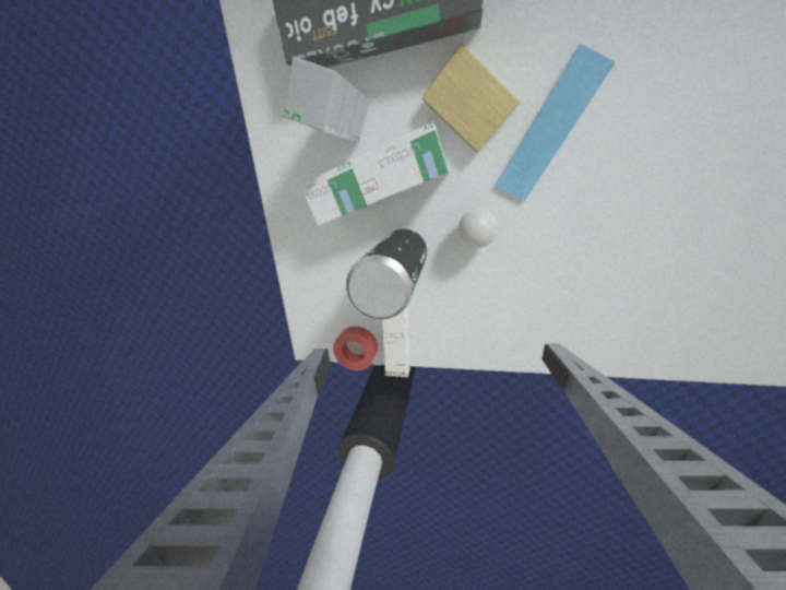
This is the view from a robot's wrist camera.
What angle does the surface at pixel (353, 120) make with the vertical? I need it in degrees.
0
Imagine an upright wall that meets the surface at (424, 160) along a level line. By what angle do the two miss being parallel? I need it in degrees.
90
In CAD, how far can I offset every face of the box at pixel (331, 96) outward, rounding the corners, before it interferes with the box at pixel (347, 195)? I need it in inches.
0.8
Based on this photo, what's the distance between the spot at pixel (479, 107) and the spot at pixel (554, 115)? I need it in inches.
2.7
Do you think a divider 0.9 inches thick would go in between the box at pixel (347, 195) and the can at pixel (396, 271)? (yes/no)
Yes
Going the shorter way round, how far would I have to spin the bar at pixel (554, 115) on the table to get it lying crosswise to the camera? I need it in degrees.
64
